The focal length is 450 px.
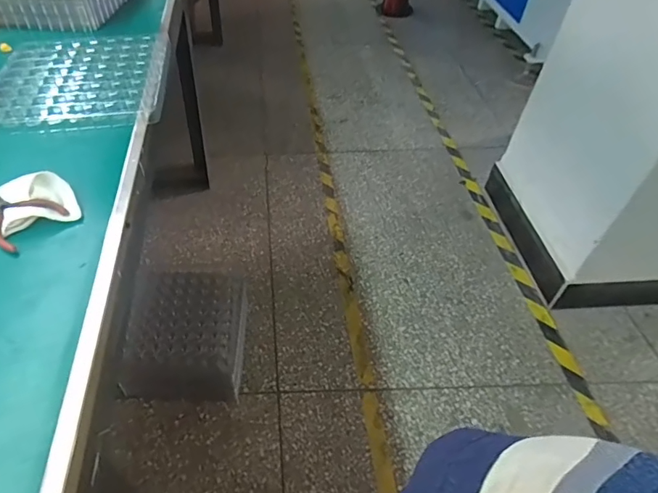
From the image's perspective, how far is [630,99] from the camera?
1.08 metres

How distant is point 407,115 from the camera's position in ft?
6.41

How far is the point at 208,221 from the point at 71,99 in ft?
2.73

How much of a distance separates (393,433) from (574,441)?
36.72 inches

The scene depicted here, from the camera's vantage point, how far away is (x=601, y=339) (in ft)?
4.43

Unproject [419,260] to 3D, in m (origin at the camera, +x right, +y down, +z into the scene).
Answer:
(0.272, 0.043, 1.455)

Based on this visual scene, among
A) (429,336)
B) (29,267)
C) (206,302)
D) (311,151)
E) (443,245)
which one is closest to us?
(29,267)

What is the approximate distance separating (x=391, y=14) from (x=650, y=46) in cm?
188.2

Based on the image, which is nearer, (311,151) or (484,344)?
(484,344)

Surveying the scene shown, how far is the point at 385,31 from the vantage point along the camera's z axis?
2.42 m

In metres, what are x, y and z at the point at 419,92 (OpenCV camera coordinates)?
(0.391, -0.688, 2.070)

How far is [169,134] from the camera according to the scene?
4.751 feet

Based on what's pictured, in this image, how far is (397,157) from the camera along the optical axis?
1.79m

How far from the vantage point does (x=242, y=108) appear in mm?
1865

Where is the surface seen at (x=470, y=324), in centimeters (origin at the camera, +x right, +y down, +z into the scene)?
(38.6, 21.8, 133.3)

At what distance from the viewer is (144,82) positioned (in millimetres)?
714

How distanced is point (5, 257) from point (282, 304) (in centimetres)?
88.0

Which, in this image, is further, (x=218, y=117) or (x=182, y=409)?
(x=218, y=117)

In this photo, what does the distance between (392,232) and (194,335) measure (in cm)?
76.2

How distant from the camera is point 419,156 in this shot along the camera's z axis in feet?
5.82

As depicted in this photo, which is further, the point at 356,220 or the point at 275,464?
the point at 356,220

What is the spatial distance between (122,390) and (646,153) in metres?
1.30

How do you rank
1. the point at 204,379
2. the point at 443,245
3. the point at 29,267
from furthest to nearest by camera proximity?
the point at 443,245 > the point at 204,379 > the point at 29,267
